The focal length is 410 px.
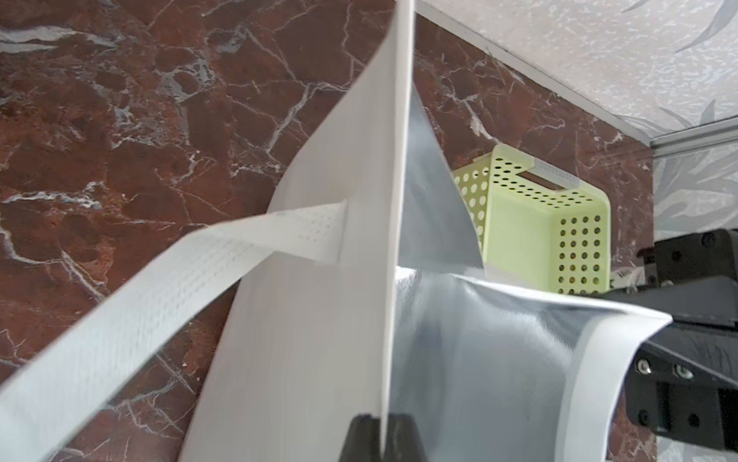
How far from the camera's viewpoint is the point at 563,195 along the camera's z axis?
0.508m

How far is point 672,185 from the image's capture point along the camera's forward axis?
761 millimetres

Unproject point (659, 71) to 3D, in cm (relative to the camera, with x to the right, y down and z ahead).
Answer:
(44.2, -22.7, 58.8)

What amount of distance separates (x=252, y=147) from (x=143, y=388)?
201 mm

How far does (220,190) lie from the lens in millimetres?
358

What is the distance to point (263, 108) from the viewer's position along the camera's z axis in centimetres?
38.1

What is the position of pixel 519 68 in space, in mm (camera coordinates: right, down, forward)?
(219, -223, 572)

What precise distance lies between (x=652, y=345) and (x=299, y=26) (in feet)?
1.258

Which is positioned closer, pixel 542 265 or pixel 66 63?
pixel 66 63

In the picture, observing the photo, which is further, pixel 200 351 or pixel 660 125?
pixel 660 125

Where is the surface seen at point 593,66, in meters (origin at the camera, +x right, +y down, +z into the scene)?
(0.343, -0.237, 0.597)

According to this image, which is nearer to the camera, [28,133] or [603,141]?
[28,133]

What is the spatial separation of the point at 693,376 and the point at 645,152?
0.669 metres

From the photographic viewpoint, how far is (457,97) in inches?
19.78

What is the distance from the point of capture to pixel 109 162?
12.59 inches

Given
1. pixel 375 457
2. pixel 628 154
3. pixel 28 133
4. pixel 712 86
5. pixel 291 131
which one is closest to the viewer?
pixel 375 457

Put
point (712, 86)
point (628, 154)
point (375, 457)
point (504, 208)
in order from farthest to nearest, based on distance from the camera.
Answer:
point (628, 154) > point (712, 86) > point (504, 208) > point (375, 457)

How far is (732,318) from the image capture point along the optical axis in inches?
7.23

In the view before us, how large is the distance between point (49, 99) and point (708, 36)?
728 millimetres

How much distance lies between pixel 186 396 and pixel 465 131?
0.397 meters

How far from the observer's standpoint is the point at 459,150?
1.632ft

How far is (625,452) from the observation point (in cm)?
61.8

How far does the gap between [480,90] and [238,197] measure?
339 millimetres
